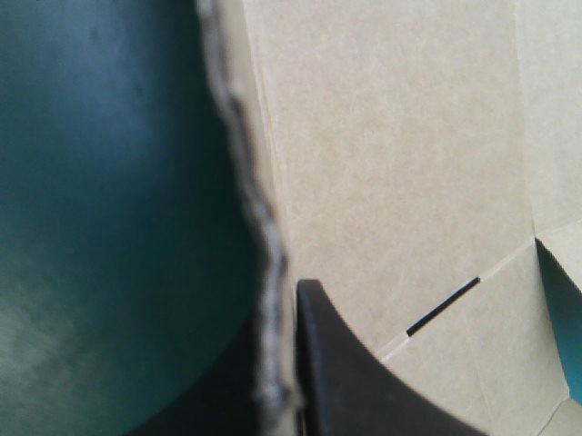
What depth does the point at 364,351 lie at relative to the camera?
0.269 feet

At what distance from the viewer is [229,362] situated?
0.078m

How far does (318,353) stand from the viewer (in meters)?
0.081

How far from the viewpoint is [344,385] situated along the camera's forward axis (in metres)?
0.070

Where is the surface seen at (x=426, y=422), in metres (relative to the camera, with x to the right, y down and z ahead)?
(0.018, 0.030, 0.060)

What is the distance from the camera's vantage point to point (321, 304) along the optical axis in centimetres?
10.1

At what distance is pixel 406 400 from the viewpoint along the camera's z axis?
0.066 metres

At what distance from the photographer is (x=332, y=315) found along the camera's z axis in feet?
0.315

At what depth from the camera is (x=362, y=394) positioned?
6.8 cm

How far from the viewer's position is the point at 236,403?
0.065m
